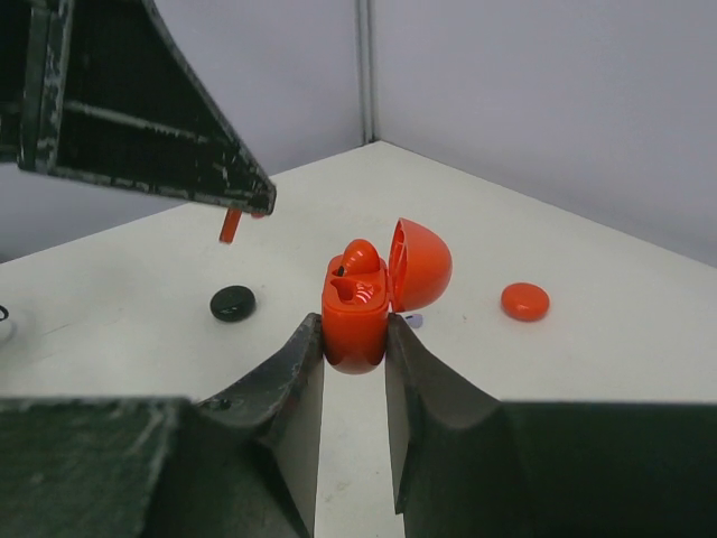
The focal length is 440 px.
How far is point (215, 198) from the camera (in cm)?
17.2
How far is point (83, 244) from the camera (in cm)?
62.7
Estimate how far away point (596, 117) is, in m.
0.572
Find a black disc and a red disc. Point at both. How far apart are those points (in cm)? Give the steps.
Black disc: at (232, 303), depth ≈ 47.2 cm
Red disc: at (527, 303), depth ≈ 44.9 cm
Gap in the image plane ≈ 31.1 cm
Depth gap = 47.2 - 44.9 = 2.3 cm
Total distance = sqrt(gap in the image plane^2 + depth gap^2) = sqrt(31.1^2 + 2.3^2) = 31.2 cm
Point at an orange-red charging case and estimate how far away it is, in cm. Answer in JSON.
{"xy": [362, 288], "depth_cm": 13.5}
